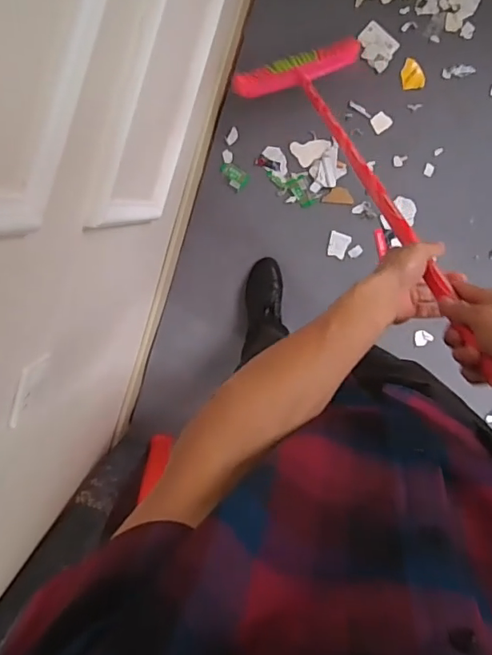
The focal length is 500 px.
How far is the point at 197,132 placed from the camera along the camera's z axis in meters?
1.283

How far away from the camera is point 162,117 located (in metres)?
0.950

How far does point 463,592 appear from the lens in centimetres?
29.8

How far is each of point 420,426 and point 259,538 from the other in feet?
0.599

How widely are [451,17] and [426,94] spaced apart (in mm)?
212

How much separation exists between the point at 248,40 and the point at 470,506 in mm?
1269

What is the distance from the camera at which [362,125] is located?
4.237 ft

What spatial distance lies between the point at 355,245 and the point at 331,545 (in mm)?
1114

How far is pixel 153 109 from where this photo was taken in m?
0.929

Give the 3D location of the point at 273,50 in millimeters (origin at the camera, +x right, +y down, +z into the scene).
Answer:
(74, -755, 1265)

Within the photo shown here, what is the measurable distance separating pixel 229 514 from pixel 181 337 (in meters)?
1.172

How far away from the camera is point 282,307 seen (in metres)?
1.421

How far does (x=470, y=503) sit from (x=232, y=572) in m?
0.174

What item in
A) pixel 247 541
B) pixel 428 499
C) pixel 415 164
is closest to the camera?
pixel 247 541

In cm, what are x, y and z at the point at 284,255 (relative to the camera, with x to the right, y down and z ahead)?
(10.7, -20.9, 140.0)

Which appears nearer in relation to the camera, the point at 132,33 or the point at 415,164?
the point at 132,33

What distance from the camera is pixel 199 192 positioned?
135.9cm

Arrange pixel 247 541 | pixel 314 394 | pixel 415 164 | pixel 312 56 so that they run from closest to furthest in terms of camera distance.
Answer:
pixel 247 541, pixel 314 394, pixel 312 56, pixel 415 164

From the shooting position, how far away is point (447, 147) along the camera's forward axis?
51.01 inches

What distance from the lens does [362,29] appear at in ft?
4.055

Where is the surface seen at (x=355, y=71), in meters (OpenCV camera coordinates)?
(0.293, -0.686, 1.252)

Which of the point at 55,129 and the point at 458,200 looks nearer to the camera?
the point at 55,129

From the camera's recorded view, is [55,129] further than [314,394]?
Yes
